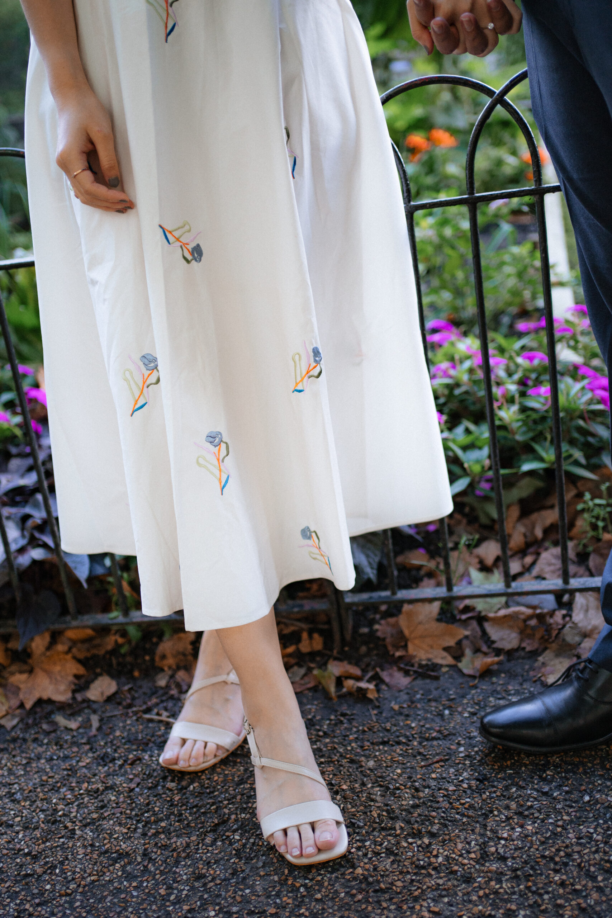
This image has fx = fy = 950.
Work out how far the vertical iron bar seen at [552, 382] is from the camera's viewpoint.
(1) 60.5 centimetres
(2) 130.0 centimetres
2
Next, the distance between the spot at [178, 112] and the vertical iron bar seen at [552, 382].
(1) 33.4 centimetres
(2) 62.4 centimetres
2
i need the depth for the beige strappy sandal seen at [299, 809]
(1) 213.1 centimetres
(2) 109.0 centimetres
2
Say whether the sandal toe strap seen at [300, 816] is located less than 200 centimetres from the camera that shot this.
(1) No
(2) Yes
2
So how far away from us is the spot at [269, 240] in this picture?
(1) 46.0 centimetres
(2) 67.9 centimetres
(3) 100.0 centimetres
3
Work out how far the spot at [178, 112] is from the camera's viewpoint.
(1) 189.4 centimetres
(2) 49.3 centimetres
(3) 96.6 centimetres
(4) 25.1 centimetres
3
